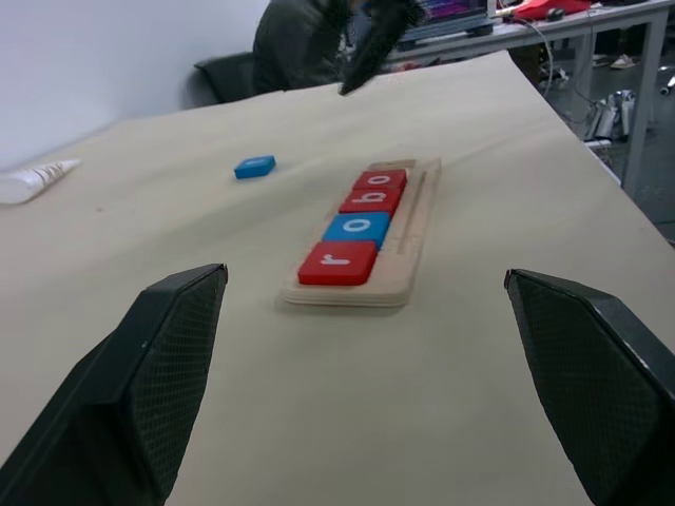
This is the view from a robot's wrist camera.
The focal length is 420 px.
Taking depth into account, what's the distance between the spot at pixel x=208, y=210 and the spot at pixel x=446, y=176? A rough figure will do.
Answer:
Approx. 18 centimeters
Okay, the spot at pixel x=155, y=312 versus the spot at pixel x=208, y=210: which one's closer to the camera?
Answer:
The spot at pixel x=155, y=312
how far away is the spot at pixel x=582, y=431 from the camera in this shot
A rough figure will do.
Answer:
Approx. 7 centimeters
Between the spot at pixel x=582, y=149 and the spot at pixel x=341, y=296, which is nearer the lens?
Answer:
The spot at pixel x=341, y=296
depth of the spot at pixel x=446, y=176
A rough figure will do.
Answer:
Approx. 29 centimeters
Give the depth of the spot at pixel x=170, y=229 relative to the camera. A rough figure will do.
Answer:
Approx. 30 centimeters
What's the spatial distance between the spot at pixel x=582, y=431 and the spot at pixel x=582, y=149? A rough figure will do.
Answer:
Approx. 27 centimeters
